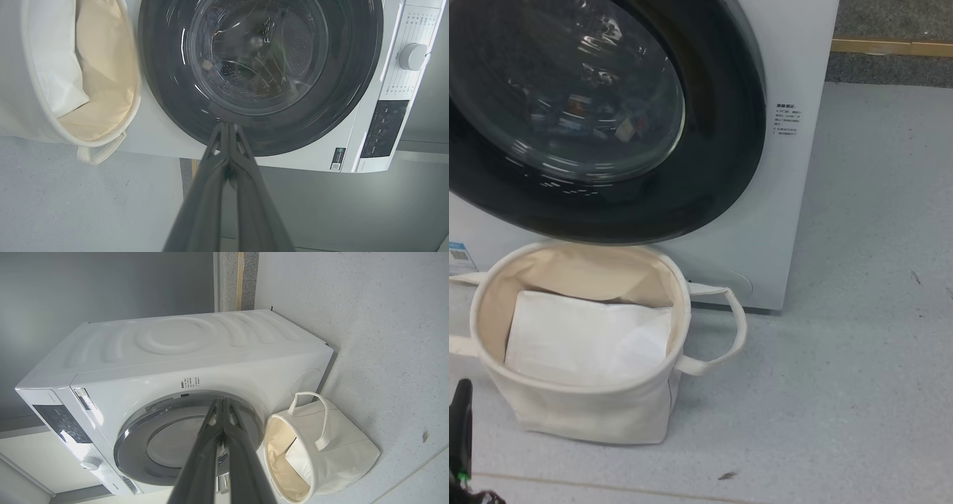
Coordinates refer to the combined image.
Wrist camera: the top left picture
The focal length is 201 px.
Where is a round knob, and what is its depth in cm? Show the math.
Position in the image: (413, 56)
Edge pixels: (411, 70), (415, 43)
Size in the image = √((415 - 411)² + (70 - 43)²) = 27 px
Real size ≈ 5.3 cm
Distance = focal length · real size / size in the image = 201 · 5.3 / 27 = 39.5 cm
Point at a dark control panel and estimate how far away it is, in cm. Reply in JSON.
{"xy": [383, 127], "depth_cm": 46.4}
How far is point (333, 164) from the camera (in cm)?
50.2
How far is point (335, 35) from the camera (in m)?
0.396
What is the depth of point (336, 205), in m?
1.496
